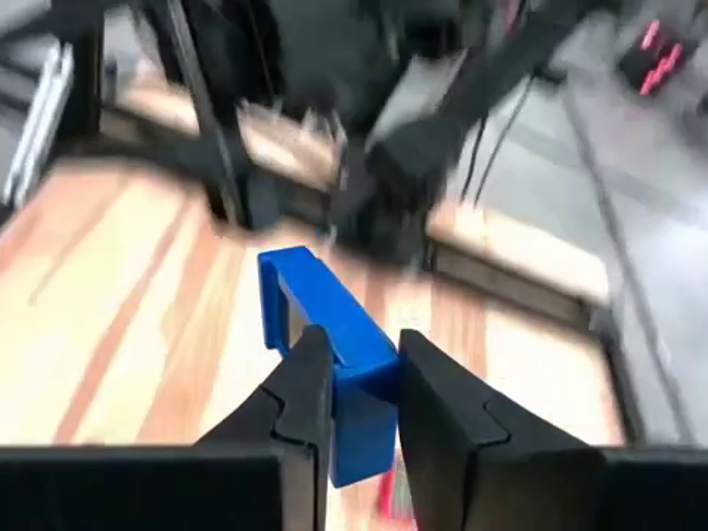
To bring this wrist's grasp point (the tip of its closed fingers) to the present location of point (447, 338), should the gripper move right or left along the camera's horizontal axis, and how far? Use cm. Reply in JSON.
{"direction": "right", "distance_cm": 10.8}

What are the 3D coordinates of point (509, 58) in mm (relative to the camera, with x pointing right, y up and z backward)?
(141, 189, -448)

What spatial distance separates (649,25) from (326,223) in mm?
5396

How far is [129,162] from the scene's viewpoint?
531 millimetres

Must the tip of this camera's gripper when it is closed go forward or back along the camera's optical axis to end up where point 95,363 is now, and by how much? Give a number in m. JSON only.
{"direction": "forward", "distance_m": 0.279}

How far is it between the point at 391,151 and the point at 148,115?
0.30 metres

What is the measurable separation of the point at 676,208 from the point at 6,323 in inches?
160.93

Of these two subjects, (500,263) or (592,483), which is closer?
(592,483)

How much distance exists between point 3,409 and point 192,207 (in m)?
0.27

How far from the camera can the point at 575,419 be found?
0.59 meters

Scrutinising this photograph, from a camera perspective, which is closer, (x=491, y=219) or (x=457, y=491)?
(x=457, y=491)

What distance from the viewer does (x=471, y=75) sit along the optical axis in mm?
461

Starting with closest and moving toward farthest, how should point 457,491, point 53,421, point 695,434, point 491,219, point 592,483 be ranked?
1. point 592,483
2. point 457,491
3. point 53,421
4. point 491,219
5. point 695,434

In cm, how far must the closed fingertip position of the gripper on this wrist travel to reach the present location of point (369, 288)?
46.5

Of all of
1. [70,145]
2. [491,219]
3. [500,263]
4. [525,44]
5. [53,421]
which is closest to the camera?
[53,421]

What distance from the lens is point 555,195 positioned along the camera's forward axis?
293.3 centimetres

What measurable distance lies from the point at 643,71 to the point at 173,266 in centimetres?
538.0

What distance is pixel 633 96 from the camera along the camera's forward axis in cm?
464.5

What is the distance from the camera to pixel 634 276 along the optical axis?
2.77 metres

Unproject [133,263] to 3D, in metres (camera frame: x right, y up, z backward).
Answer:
(-0.219, 0.002, -0.460)

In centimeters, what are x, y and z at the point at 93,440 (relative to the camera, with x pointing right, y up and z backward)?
(-20.2, -13.5, -35.5)

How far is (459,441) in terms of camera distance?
0.218 ft

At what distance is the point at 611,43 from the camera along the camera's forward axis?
5.26 metres

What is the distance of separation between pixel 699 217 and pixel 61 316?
4.24 metres

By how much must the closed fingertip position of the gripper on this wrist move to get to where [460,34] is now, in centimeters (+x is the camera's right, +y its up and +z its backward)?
(6.7, 16.9, -20.7)

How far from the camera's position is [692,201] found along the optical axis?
3722 mm

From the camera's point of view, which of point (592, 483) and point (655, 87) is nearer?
point (592, 483)
